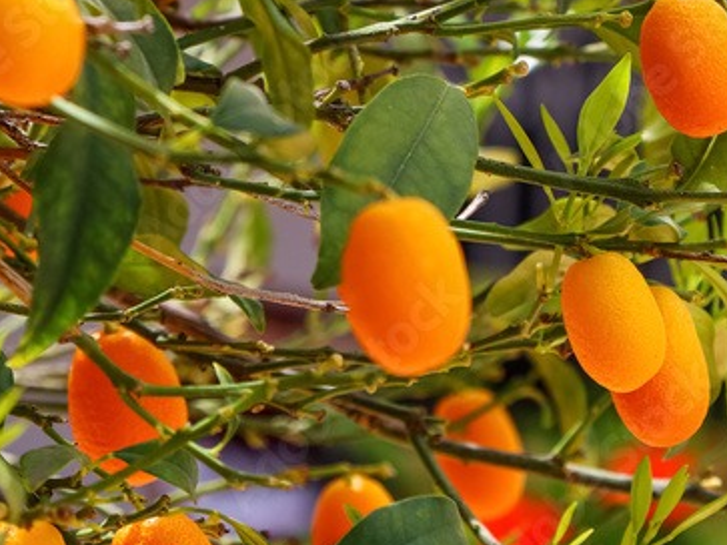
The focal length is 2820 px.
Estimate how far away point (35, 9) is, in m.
0.605
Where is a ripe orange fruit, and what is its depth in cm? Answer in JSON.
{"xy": [405, 285], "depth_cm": 61.9}
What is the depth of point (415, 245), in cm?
61.9
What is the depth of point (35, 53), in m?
0.606
